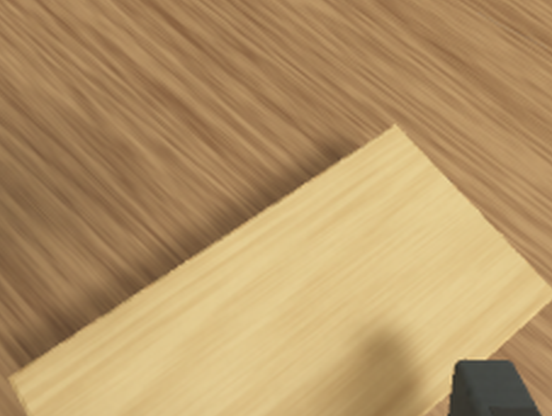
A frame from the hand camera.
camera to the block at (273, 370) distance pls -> 0.145 m, roughly.
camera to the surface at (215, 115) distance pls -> 0.207 m, roughly.
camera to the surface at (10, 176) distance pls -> 0.192 m, roughly.
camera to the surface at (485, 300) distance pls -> 0.156 m, roughly.
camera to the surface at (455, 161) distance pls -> 0.207 m, roughly.
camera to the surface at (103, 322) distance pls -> 0.146 m, roughly.
